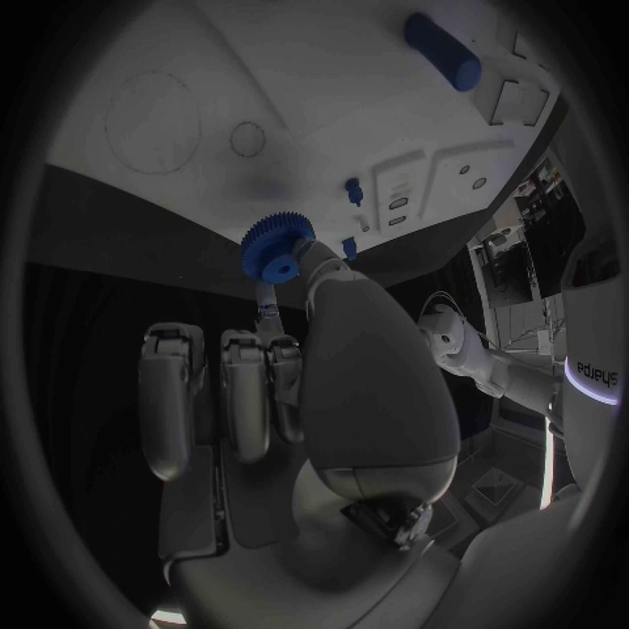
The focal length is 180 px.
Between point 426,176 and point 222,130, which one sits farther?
point 426,176

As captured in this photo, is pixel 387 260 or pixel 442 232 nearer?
pixel 442 232

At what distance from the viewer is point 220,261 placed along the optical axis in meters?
0.22

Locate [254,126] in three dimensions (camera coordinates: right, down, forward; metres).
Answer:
(-0.035, -0.094, 0.083)

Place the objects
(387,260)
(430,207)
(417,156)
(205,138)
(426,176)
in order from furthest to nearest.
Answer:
(387,260) → (430,207) → (426,176) → (417,156) → (205,138)

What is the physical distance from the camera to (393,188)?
0.15m

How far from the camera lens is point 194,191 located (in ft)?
0.36

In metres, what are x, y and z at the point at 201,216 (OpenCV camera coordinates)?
(-0.103, -0.074, 0.137)

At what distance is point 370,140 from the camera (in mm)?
107

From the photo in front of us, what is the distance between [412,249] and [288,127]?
367 millimetres

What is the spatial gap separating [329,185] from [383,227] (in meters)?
0.11

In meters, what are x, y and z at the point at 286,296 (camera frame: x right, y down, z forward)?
(-0.067, -0.039, 0.477)

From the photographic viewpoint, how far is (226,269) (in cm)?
24.8

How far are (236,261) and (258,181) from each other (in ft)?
0.43

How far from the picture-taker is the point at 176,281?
0.746 ft

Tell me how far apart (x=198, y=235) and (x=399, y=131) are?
0.670ft

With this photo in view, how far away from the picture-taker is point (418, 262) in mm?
454

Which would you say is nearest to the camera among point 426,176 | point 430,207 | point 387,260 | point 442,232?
point 426,176

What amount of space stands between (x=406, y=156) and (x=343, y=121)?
0.233ft

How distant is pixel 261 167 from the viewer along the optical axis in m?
0.11

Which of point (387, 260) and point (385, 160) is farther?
point (387, 260)

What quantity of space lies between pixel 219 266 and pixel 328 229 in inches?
6.31

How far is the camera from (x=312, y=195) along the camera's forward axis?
15.7cm
